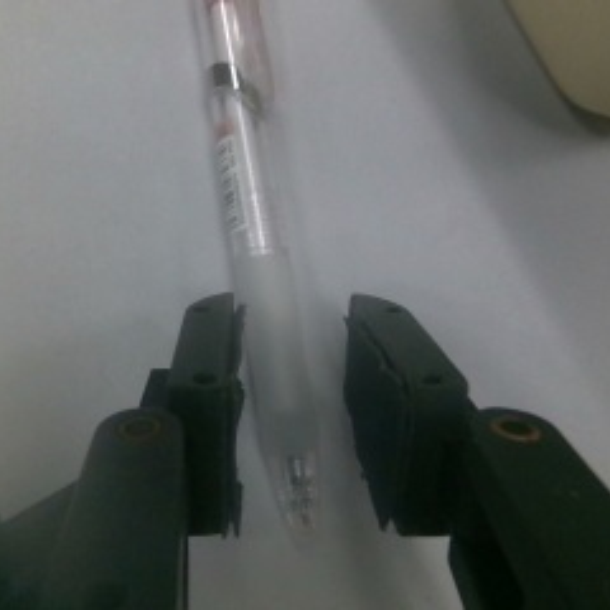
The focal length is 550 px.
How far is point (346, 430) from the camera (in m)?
0.113
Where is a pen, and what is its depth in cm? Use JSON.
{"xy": [230, 26], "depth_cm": 12.8}
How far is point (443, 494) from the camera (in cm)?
7.3
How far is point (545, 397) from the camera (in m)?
0.114
